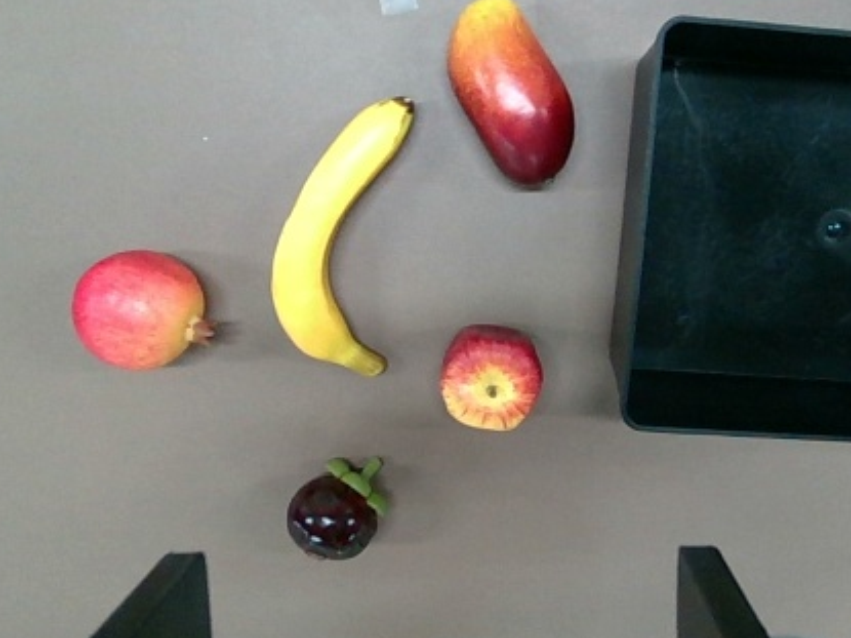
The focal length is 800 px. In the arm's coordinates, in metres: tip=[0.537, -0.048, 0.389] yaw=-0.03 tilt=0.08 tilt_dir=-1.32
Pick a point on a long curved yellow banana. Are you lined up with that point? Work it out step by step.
Long curved yellow banana: at (361, 150)
Going straight down, the gripper lands at: (471, 263)
Offset right in the picture ≈ -0.067 m
Offset up in the picture ≈ 0.079 m
Picture right, in the arm's axes = (cos(yaw), sin(yaw)) = (cos(-0.03), sin(-0.03)) = (1.000, -0.030)
Picture up, in the arm's axes = (-sin(yaw), cos(yaw)) = (0.030, 1.000)
Move = offset right × picture right + offset up × picture up = -0.067 × (1.000, -0.030) + 0.079 × (0.030, 1.000) = (-0.065, 0.081) m
Goal = tip + move = (0.537, -0.048) + (-0.065, 0.081) = (0.472, 0.033) m
Distance to move = √((-0.065)² + 0.081²) = 0.104 m
Lined up (within 0.02 m)? 0.104 ≥ 0.02, so no
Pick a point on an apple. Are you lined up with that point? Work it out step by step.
Apple: at (489, 366)
Going straight down, the gripper lands at: (471, 263)
Offset right in the picture ≈ 0.011 m
Offset up in the picture ≈ -0.057 m
Picture right, in the arm's axes = (cos(yaw), sin(yaw)) = (cos(-0.03), sin(-0.03)) = (1.000, -0.030)
Picture up, in the arm's axes = (-sin(yaw), cos(yaw)) = (0.030, 1.000)
Move = offset right × picture right + offset up × picture up = 0.011 × (1.000, -0.030) + (-0.057) × (0.030, 1.000) = (0.009, -0.057) m
Goal = tip + move = (0.537, -0.048) + (0.009, -0.057) = (0.546, -0.105) m
Distance to move = √(0.009² + (-0.057)²) = 0.058 m
Lined up (within 0.02 m)? 0.058 ≥ 0.02, so no
